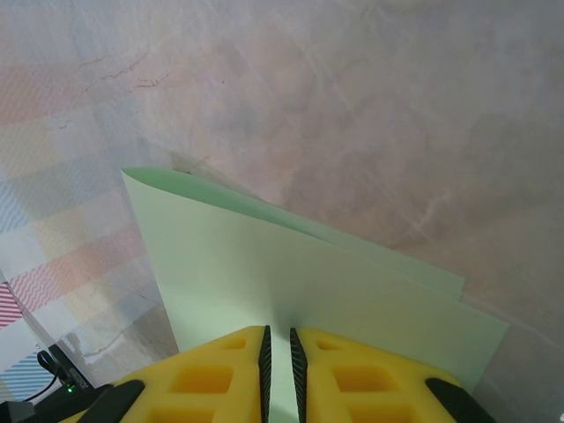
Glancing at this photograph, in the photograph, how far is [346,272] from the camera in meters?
0.07

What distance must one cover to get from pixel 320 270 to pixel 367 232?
16 mm

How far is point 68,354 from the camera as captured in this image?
47.1cm

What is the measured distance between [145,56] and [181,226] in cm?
4.6

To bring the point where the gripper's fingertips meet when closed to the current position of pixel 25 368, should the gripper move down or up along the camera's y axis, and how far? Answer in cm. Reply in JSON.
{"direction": "down", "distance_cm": 25.7}

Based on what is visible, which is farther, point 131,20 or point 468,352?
point 131,20

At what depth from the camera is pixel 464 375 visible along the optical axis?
0.06 m

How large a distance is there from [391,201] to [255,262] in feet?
0.14

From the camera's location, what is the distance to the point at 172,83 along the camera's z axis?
82 mm

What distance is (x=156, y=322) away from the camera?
164mm

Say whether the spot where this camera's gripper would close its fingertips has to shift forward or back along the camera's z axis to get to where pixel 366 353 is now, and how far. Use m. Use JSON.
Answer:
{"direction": "back", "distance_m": 0.021}

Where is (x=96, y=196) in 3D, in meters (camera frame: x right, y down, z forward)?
(-0.077, -0.007, 0.146)

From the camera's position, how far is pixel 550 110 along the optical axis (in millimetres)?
40

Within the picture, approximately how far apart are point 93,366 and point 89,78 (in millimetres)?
350

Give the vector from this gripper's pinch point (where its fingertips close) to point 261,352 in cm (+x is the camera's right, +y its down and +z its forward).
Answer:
(-0.5, -0.4, -1.6)

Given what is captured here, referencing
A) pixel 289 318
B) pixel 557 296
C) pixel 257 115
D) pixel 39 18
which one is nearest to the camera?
pixel 557 296

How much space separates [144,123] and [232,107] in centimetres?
3.7

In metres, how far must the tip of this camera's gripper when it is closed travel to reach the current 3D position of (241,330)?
0.01

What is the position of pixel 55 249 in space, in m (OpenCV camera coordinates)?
(-0.157, 0.026, 0.242)

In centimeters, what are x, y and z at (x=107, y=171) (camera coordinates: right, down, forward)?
(-6.4, -1.5, 12.8)

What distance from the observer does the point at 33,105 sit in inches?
5.90

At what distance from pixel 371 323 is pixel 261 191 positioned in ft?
0.12

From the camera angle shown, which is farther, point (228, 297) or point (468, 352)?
point (228, 297)

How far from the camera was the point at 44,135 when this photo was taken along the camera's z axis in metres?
0.16

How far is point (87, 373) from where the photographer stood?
1.366 feet

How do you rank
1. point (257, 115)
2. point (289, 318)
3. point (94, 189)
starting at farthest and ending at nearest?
point (94, 189) > point (289, 318) > point (257, 115)

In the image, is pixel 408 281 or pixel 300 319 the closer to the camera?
pixel 408 281
